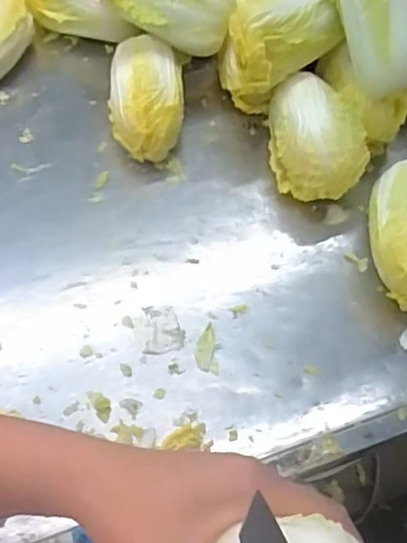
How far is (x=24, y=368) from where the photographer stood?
20.86 inches

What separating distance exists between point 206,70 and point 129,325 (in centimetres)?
34.3

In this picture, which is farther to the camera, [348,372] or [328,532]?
[348,372]

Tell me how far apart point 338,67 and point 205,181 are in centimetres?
18.0

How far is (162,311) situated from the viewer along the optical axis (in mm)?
572

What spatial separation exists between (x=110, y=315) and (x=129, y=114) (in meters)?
0.211

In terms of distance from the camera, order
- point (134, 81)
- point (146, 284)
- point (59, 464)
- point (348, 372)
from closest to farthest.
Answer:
point (59, 464) → point (348, 372) → point (146, 284) → point (134, 81)

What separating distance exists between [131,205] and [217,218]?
8.7 centimetres

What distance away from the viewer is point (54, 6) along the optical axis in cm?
75.5

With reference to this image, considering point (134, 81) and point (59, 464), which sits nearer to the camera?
point (59, 464)

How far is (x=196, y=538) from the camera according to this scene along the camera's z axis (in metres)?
0.237

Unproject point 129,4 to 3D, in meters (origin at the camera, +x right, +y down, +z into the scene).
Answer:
(-0.074, -0.253, 0.664)

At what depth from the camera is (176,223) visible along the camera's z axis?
638mm

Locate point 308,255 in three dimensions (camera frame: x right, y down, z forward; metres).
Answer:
(0.100, -0.012, 0.623)

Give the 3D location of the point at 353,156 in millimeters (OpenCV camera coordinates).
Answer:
(137, -101, 616)

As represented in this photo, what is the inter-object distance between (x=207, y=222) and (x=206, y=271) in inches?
2.35

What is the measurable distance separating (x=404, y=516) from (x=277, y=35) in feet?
3.206

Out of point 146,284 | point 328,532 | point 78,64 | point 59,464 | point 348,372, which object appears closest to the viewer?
point 328,532

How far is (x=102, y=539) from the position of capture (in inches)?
9.68

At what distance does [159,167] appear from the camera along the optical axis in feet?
2.231

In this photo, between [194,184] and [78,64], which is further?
[78,64]

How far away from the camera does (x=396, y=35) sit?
60.6 centimetres

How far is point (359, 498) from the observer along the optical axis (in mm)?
1043
